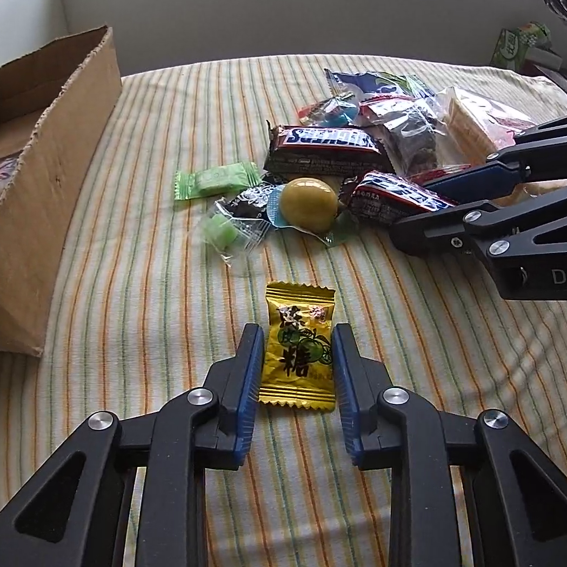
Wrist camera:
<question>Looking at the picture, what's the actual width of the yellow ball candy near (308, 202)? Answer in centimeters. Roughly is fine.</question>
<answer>3</answer>
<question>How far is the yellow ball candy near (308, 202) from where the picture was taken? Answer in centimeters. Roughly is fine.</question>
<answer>15</answer>
